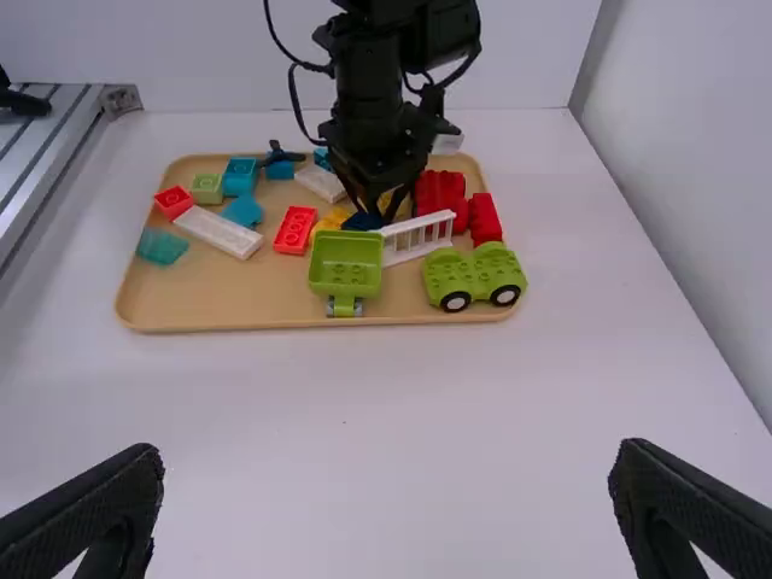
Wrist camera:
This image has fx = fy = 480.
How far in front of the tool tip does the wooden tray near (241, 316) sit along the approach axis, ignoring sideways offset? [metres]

0.314 m in the pointing direction.

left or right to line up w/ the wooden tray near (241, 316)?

I'm going with left.

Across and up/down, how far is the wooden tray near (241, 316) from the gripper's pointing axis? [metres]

You'd move 0.137 m left and 0.136 m down.

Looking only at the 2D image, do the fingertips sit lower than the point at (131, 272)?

Yes.

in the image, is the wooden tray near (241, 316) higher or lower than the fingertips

In the image, the wooden tray near (241, 316) appears higher than the fingertips.

